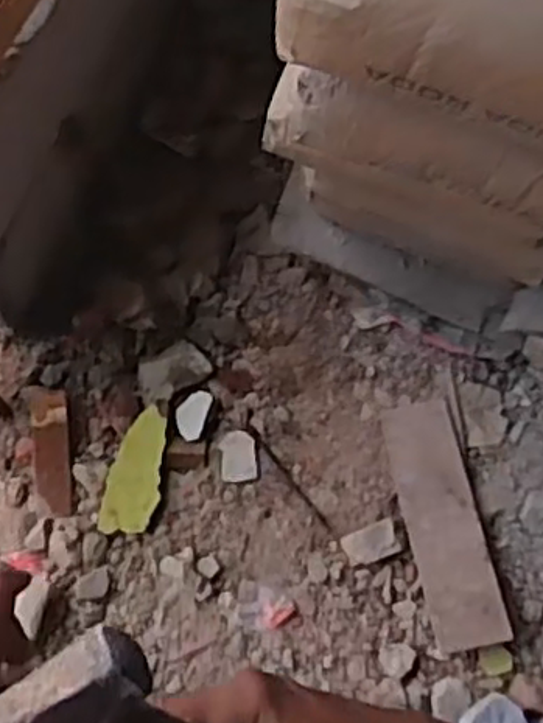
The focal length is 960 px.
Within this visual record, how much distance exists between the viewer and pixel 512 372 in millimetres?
1410

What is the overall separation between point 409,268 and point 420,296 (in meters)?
0.046

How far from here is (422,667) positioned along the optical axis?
4.248ft

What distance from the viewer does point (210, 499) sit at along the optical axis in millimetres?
1367

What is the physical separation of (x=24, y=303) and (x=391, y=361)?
1.814 feet

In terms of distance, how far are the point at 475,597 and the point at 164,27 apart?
990 millimetres

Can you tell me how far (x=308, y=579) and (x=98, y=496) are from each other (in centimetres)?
31.5

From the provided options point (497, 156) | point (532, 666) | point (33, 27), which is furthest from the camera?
point (532, 666)

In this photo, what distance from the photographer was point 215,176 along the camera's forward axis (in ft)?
4.990

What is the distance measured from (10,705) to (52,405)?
3.619 ft

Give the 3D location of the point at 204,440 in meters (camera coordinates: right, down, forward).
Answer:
(-0.096, 0.113, 1.385)

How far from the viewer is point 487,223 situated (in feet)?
3.965

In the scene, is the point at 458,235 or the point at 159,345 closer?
the point at 458,235

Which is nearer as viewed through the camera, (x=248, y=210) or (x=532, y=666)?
(x=532, y=666)

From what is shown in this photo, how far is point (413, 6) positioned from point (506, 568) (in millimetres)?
821

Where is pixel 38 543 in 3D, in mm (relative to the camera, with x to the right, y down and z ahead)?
(-327, 254, 1357)

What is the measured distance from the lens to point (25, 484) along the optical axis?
1.382 m

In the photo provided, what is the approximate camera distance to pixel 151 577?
4.402 feet

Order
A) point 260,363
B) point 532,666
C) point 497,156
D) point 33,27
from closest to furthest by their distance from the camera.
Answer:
point 497,156 → point 33,27 → point 532,666 → point 260,363

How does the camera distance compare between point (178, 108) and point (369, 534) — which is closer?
point (369, 534)

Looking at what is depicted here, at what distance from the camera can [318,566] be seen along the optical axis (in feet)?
4.405

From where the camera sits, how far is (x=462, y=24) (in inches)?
30.95

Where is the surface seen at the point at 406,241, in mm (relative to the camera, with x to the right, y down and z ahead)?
(191, -170, 1353)
